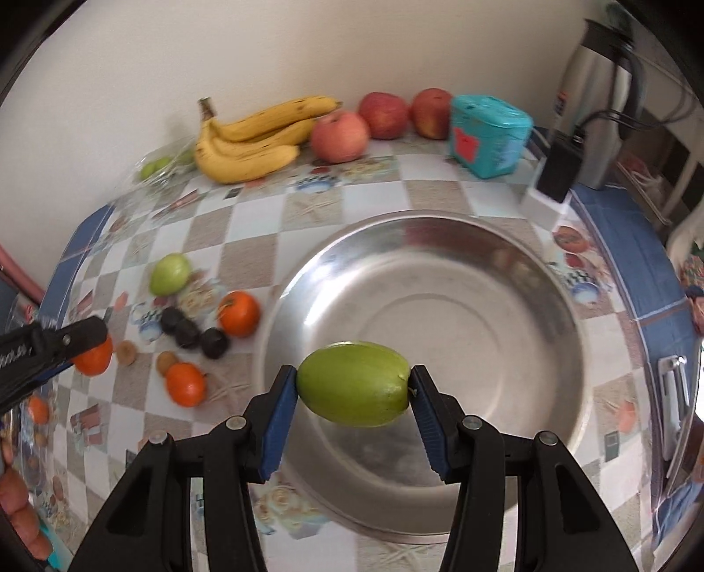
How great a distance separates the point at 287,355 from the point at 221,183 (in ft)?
0.982

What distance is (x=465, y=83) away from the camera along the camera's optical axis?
0.999ft

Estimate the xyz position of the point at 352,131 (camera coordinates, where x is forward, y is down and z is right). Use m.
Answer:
(0.271, -0.201, 0.002)

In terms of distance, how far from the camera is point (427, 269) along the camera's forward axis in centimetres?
21.9

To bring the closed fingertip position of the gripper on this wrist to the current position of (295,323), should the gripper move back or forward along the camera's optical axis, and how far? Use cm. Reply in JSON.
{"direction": "forward", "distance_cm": 6.6}

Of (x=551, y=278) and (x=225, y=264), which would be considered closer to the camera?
(x=551, y=278)

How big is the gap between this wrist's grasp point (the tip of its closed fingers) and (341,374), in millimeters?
23

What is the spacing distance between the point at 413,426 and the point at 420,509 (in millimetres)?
59

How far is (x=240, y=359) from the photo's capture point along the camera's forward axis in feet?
0.675

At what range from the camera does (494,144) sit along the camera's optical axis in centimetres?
22.5

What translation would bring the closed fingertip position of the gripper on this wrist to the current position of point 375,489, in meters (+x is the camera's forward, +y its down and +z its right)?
(0.014, 0.085, 0.015)

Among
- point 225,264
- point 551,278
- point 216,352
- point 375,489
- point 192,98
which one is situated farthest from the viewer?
point 192,98

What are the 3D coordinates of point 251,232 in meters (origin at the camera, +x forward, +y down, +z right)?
(0.270, -0.076, -0.107)

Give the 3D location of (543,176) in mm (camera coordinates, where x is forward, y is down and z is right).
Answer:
(199, -127, 194)

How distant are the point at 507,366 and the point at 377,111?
0.335m

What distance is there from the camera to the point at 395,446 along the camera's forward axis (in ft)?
0.527

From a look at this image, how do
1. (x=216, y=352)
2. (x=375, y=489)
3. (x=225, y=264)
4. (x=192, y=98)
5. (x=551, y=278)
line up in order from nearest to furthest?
(x=375, y=489) → (x=551, y=278) → (x=216, y=352) → (x=225, y=264) → (x=192, y=98)

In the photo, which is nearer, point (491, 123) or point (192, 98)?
point (491, 123)

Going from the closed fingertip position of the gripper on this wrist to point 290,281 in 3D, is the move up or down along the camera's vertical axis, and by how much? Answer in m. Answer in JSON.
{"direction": "up", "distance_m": 0.052}

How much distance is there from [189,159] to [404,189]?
357 mm

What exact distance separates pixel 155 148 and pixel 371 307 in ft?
1.774

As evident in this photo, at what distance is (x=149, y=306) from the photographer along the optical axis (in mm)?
250

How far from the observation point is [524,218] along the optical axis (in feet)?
0.781

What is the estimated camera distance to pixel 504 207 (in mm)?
248

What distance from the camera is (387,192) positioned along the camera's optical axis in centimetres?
27.0

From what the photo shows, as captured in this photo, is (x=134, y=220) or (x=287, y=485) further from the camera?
(x=134, y=220)
